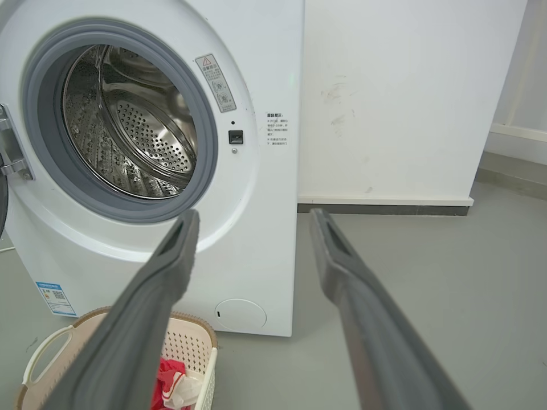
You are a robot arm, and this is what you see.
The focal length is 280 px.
Find the machine. Give the pixel, then the depth in cm.
Answer:
257,74, 37.0 centimeters
Length of the straight line joining the spot at 501,285 and the spot at 178,118?
Answer:
102.0 centimeters
